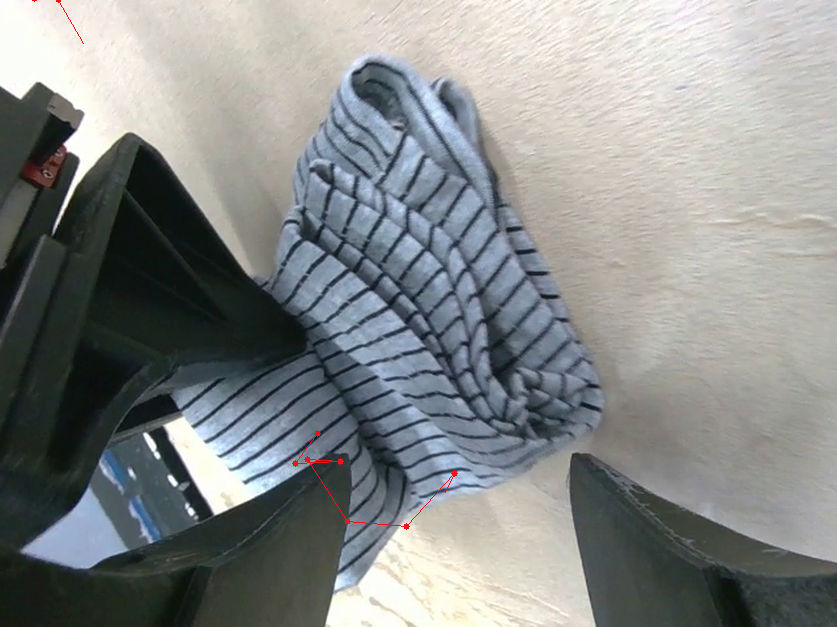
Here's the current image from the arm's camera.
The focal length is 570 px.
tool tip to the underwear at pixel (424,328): 35 mm
